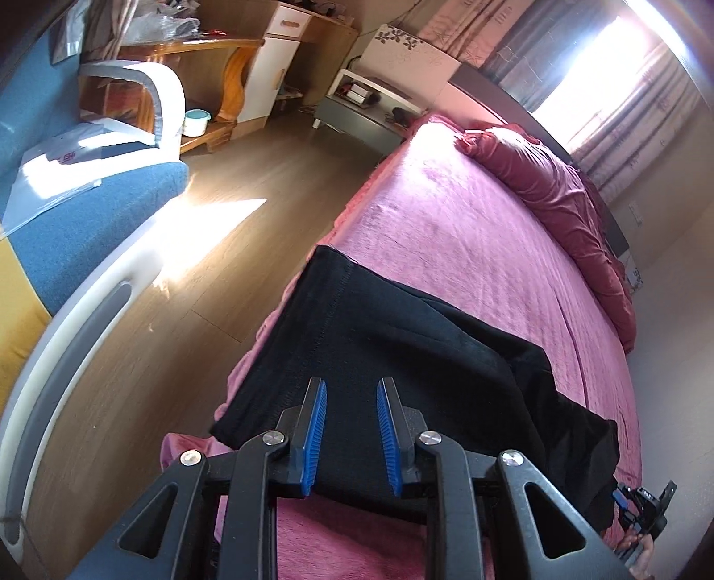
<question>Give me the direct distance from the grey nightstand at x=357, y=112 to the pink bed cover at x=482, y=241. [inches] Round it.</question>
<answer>50 in.</answer>
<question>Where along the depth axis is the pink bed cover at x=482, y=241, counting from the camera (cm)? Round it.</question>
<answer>47 cm.</answer>
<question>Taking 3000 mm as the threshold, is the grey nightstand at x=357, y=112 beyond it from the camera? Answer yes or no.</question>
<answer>No.</answer>
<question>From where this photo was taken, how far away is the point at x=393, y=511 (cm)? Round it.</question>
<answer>16 cm.</answer>
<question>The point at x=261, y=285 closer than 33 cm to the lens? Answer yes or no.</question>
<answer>No.</answer>
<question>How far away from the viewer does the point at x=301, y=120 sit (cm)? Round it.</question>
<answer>145 cm.</answer>
